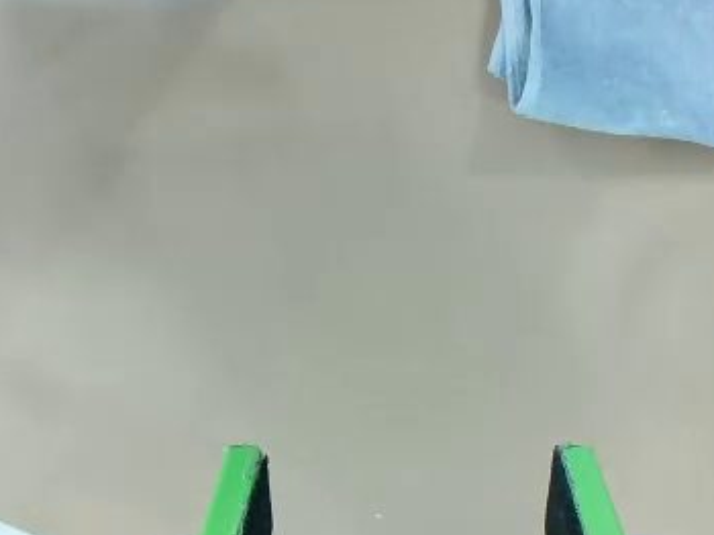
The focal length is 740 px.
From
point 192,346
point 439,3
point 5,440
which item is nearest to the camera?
point 439,3

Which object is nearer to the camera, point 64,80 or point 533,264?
point 533,264

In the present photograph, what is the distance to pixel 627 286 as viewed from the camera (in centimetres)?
45.1

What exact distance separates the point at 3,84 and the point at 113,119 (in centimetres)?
12.7

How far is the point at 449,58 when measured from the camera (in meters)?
0.484

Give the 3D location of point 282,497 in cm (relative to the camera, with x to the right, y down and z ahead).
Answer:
(-5.4, 16.2, 50.4)

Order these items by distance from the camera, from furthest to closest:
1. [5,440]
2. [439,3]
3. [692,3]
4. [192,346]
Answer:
[5,440] → [192,346] → [439,3] → [692,3]

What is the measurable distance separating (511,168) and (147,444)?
0.329 metres

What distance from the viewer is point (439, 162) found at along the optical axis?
483 millimetres

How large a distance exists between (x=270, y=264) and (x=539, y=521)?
9.96 inches

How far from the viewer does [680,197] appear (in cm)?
44.5

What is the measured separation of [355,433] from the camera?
492 millimetres

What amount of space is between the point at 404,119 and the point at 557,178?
0.358ft

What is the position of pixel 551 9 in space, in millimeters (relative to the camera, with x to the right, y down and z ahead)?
(125, -168, 449)

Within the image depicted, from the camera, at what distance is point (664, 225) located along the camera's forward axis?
0.447 m

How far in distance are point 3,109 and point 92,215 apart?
13.9 cm

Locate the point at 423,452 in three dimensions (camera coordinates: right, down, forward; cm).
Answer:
(4.4, 12.3, 48.1)

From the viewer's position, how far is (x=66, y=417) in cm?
54.9

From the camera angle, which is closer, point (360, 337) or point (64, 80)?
point (360, 337)

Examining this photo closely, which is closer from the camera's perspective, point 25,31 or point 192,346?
point 192,346

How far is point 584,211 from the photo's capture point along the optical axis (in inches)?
18.10

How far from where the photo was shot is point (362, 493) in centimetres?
49.0

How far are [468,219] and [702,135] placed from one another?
0.161 meters
